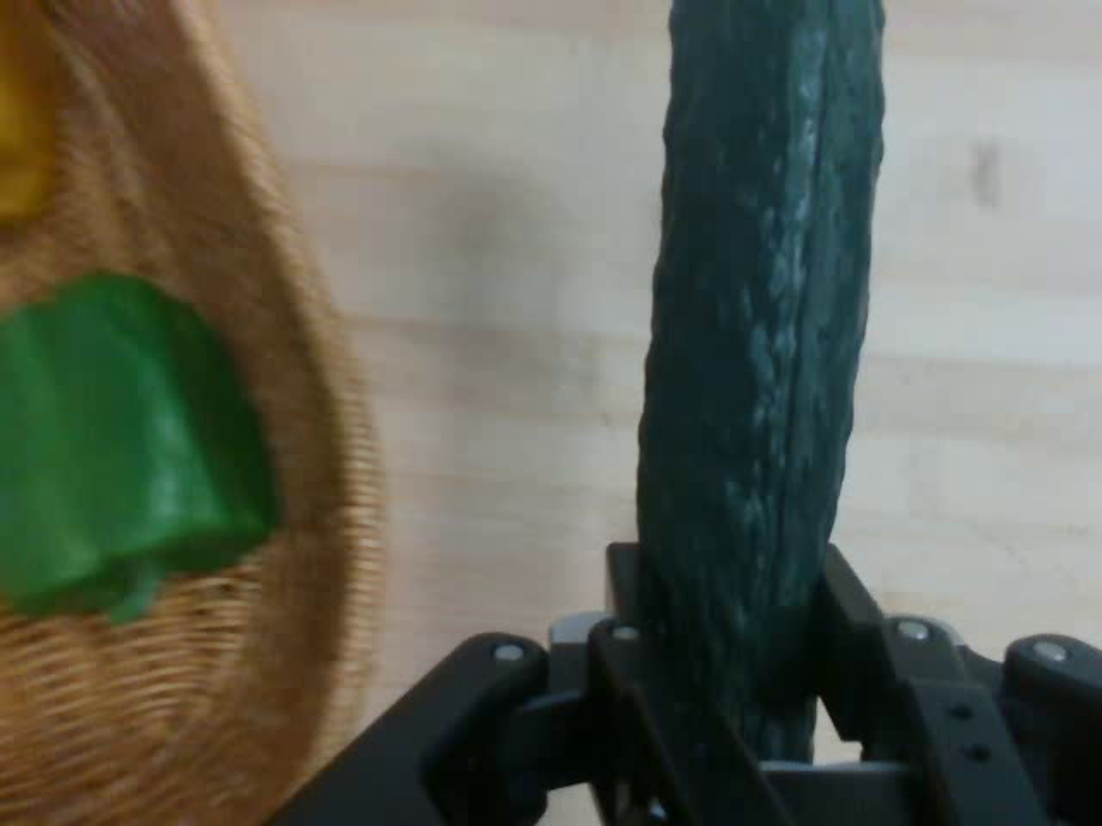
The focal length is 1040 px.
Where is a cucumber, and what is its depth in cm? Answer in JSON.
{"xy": [775, 145], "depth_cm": 14.3}
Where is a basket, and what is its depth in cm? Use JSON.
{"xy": [185, 715], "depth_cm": 30.8}
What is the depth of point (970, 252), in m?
0.33
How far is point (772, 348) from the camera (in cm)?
14.6
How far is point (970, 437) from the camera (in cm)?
32.6
